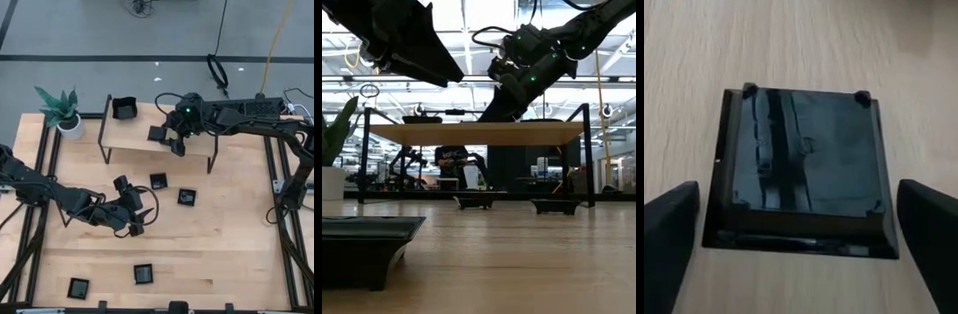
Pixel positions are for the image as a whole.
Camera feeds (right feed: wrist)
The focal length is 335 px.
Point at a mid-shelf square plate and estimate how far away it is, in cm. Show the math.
Position in the image: (804, 172)
Endpoints: (713, 164), (887, 175)
Size in pixels = √((887 − 713)² + (175 − 164)²) = 174 px
Physical size ≈ 5.4 cm
Depth = focal length × physical size / size in pixels = 335 × 5.4 / 174 = 10.4 cm
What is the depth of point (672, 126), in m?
0.119
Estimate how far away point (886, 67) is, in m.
0.137
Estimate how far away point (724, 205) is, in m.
0.097
